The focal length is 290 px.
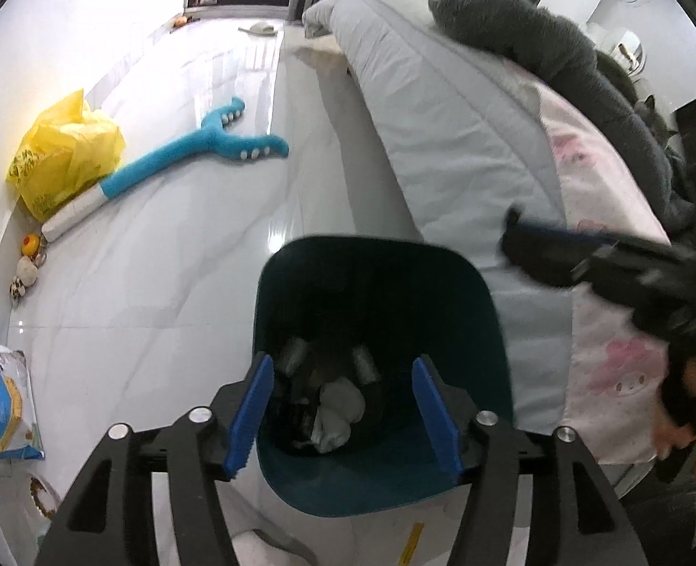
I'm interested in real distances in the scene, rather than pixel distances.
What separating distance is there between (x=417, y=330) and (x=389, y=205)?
394mm

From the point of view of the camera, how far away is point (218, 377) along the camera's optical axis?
1.362ft

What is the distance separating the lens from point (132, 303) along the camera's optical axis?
0.413m

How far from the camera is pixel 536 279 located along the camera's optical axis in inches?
4.29

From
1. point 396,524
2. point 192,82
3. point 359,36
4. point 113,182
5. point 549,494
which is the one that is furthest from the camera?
point 192,82

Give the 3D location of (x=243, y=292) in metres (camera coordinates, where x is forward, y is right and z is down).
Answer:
(0.488, -0.182, 0.016)

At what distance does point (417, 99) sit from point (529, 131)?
0.696 feet

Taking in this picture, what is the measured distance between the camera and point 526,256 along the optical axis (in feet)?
0.356

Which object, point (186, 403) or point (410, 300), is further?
point (186, 403)

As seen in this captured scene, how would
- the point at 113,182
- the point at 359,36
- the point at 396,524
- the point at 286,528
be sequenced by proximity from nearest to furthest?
1. the point at 286,528
2. the point at 396,524
3. the point at 113,182
4. the point at 359,36

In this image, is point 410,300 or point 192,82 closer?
point 410,300

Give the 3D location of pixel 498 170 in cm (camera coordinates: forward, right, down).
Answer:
(26.7, 16.0, -11.9)

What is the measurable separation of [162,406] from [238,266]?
0.919ft

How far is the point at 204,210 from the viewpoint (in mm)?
536

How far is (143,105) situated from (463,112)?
3.045 ft

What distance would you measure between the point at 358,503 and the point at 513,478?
0.570ft

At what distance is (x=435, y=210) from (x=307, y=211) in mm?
311

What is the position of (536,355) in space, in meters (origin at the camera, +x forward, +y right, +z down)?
(0.218, 0.169, 0.064)

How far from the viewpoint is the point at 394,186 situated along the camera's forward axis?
71.6 cm

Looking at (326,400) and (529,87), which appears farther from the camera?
(326,400)

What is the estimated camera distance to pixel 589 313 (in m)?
0.176

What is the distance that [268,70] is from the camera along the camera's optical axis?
0.865 metres

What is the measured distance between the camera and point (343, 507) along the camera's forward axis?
0.535ft
